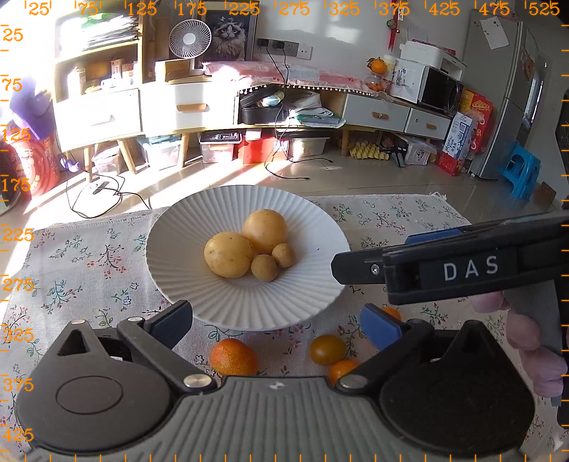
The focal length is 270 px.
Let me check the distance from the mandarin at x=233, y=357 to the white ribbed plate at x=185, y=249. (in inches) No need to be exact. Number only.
5
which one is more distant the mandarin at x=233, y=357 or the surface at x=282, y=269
surface at x=282, y=269
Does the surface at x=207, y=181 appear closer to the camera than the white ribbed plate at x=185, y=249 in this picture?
no
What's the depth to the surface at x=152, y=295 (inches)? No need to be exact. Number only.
9
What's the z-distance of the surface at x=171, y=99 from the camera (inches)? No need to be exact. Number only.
34
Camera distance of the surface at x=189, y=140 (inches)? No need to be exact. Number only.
42
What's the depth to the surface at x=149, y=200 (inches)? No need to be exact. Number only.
36
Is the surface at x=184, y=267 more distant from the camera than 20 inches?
no
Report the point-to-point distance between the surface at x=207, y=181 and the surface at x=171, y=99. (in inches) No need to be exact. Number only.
15
